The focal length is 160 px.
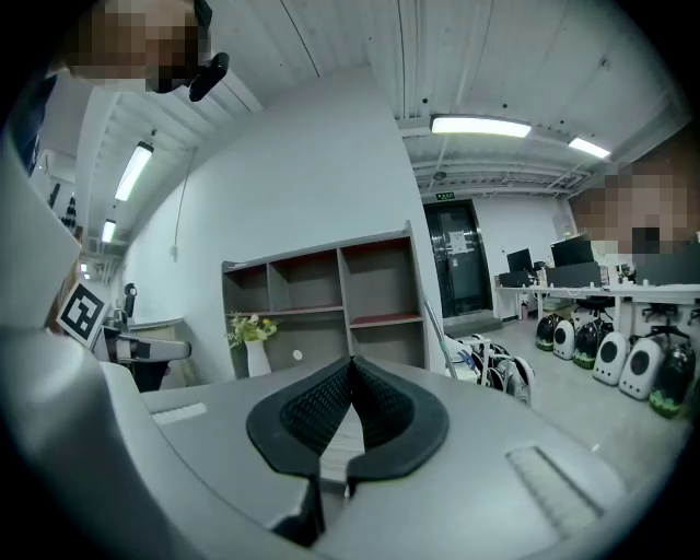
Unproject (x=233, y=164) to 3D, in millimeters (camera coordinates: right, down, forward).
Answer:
(-886, -854, 948)

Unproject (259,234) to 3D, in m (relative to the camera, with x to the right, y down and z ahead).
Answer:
(-0.494, -0.233, 0.816)

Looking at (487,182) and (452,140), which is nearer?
(452,140)

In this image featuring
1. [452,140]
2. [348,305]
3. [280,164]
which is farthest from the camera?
[452,140]

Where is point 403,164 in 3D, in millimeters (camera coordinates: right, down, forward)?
(245, -528, 665)

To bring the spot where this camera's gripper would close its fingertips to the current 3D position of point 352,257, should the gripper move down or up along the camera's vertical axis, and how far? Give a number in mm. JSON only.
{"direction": "up", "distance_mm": 136}

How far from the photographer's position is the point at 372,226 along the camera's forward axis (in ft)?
2.222

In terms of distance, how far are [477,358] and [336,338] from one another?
4.036 feet

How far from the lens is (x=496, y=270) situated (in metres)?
2.716

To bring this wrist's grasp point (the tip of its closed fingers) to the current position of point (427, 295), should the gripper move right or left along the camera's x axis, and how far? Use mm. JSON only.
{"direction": "right", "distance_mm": 305}

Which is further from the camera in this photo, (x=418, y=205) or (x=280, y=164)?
(x=280, y=164)

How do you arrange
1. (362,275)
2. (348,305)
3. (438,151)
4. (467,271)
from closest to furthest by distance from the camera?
(348,305), (362,275), (438,151), (467,271)

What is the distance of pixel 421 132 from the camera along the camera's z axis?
139.8 cm

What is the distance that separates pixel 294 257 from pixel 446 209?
12.106ft

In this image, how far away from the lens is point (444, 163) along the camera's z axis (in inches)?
78.80

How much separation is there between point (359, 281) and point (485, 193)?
12.846 feet

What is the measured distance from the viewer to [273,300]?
2.078 feet

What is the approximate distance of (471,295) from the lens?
2897mm

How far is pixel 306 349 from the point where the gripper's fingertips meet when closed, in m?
0.695

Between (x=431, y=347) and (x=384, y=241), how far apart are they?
1.493ft

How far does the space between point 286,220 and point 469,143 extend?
108.08 inches

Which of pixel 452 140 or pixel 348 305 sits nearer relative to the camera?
pixel 348 305

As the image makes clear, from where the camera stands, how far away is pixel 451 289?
3016 millimetres

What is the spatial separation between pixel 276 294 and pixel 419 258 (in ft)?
1.972

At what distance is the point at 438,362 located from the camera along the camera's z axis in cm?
58.1

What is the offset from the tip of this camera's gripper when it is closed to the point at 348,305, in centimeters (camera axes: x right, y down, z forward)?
(-0.1, 4.6, 46.2)

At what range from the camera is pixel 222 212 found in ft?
3.014
